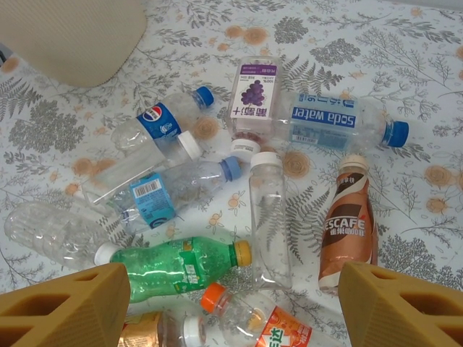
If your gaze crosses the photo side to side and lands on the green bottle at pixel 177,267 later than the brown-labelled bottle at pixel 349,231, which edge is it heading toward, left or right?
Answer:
left
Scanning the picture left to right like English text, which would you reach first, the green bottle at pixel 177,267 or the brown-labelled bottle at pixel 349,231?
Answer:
the green bottle
